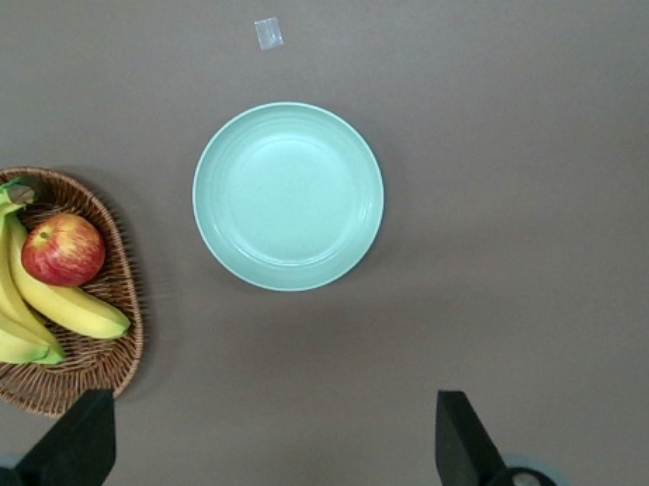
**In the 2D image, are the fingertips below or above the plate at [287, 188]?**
below

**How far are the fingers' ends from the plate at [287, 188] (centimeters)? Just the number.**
42.3

